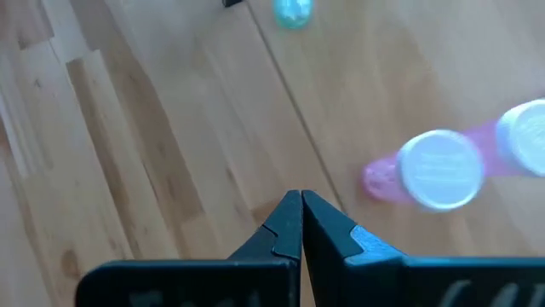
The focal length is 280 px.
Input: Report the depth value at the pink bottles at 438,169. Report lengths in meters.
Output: Depth: 0.090 m.
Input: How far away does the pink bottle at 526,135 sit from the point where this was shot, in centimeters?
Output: Roughly 9.2 cm.
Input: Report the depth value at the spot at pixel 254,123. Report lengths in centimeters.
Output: That's 30.8 cm.
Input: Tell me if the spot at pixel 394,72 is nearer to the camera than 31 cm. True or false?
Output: True
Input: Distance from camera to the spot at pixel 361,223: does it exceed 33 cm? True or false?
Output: False
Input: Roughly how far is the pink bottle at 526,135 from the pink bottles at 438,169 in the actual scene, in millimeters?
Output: My estimate is 32 mm.
